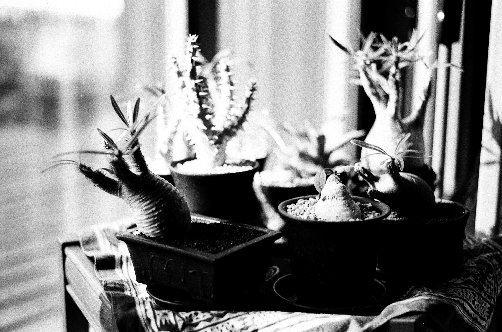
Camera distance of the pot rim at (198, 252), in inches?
around 22.8 inches
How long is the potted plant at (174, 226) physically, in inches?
around 7.2 inches
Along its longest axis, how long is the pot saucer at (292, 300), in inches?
around 3.8 inches
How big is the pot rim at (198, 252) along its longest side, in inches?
around 5.5 inches
